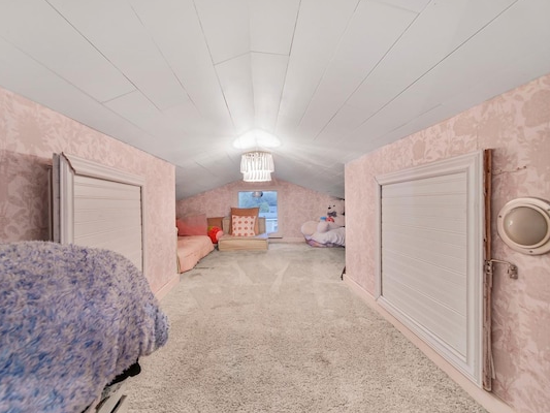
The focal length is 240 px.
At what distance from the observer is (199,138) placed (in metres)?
2.31

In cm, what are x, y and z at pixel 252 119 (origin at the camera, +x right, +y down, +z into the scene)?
(-22, -80, 213)

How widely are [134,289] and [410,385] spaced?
5.30 feet

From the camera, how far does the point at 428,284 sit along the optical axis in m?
1.72

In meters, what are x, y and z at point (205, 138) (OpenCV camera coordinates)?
(-0.73, -0.70, 2.36)

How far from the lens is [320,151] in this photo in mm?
2881

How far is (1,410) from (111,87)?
1.28 metres

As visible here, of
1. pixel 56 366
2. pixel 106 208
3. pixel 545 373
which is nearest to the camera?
pixel 56 366

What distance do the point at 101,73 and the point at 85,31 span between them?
0.25 meters

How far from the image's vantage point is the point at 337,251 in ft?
16.7

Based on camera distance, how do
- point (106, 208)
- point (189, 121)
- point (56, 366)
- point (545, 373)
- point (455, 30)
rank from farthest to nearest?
point (189, 121)
point (106, 208)
point (545, 373)
point (455, 30)
point (56, 366)

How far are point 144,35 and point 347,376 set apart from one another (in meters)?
1.99

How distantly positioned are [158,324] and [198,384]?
1070 millimetres

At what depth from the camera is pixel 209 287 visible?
289cm

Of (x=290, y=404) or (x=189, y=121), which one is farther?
(x=189, y=121)

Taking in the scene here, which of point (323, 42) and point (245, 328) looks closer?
point (323, 42)

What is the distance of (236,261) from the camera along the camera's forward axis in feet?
13.7

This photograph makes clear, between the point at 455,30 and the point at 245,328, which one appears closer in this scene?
the point at 455,30

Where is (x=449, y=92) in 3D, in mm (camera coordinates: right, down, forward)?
(853, -568, 1261)

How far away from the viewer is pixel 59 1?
647 mm

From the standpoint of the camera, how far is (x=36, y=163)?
103 centimetres

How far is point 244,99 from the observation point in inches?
66.2

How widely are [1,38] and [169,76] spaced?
1.99 ft
